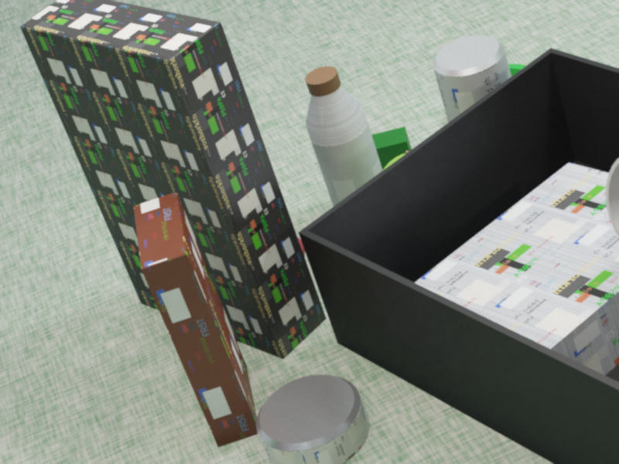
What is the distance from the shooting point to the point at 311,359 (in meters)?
1.36

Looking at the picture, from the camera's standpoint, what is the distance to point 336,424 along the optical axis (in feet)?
4.03

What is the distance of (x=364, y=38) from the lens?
5.850 ft

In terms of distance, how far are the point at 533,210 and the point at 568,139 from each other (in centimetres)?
15.1

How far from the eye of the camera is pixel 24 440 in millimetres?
1378

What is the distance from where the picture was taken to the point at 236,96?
1257 mm

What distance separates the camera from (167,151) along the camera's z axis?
50.57 inches

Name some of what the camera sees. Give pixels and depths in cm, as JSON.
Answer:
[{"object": "bottle", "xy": [339, 134], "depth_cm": 144.6}, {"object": "box", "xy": [195, 318], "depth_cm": 122.7}]

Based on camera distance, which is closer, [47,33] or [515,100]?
[47,33]

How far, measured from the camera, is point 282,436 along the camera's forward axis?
1.24 meters

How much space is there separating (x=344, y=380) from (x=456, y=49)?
356mm

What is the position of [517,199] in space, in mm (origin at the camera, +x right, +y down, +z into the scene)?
(186, -29, 1443)

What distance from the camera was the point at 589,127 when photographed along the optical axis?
1.43m

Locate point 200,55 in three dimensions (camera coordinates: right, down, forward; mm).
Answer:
(-82, -134, 1221)

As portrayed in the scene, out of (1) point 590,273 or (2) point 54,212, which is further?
(2) point 54,212

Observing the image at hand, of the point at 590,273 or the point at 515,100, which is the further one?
the point at 515,100

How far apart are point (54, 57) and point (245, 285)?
0.801 ft

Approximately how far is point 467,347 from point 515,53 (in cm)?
56.2
